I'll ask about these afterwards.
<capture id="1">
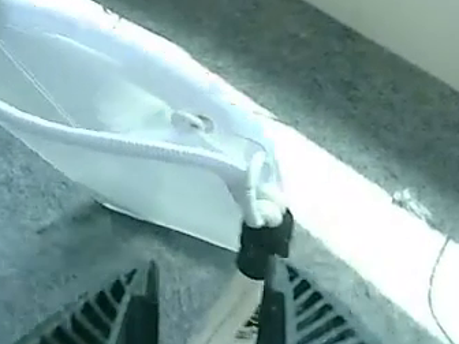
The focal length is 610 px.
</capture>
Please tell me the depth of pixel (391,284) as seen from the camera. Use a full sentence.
From the look of it, pixel (391,284) is 39 centimetres from the camera.
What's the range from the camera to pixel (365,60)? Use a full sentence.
From the lens, pixel (365,60) is about 52 centimetres away.
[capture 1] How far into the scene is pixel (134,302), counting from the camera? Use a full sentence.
Along the camera's viewing axis, pixel (134,302) is 12 centimetres out.
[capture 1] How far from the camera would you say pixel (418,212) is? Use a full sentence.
The distance between the lens and pixel (418,212) is 43 centimetres.
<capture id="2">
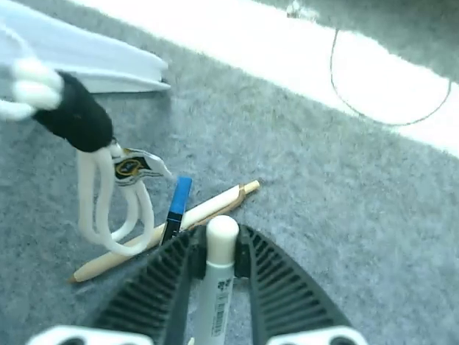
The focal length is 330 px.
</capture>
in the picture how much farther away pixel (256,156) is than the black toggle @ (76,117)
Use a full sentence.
From the viewpoint, pixel (256,156) is farther than the black toggle @ (76,117) by approximately 11 centimetres.
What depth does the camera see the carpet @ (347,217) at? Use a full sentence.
The z-distance from the camera to the carpet @ (347,217) is 23 centimetres.
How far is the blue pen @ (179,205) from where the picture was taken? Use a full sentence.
The blue pen @ (179,205) is at a depth of 22 centimetres.
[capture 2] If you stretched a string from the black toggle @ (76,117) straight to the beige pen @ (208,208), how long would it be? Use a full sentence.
The distance from the black toggle @ (76,117) to the beige pen @ (208,208) is 11 centimetres.
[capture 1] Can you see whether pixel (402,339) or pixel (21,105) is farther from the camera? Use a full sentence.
In terms of distance to the camera, between pixel (402,339) and pixel (21,105) the larger belongs to pixel (402,339).
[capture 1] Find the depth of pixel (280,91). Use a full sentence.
The distance between the camera and pixel (280,91) comes out to 48 centimetres.
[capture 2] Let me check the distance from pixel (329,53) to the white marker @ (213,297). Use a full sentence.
Pixel (329,53) and the white marker @ (213,297) are 22 centimetres apart.
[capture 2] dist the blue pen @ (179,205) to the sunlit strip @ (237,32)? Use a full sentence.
Going straight from the blue pen @ (179,205) to the sunlit strip @ (237,32) covers 16 centimetres.
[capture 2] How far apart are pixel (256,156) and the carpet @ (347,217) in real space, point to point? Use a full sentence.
The distance from pixel (256,156) to the carpet @ (347,217) is 8 centimetres.
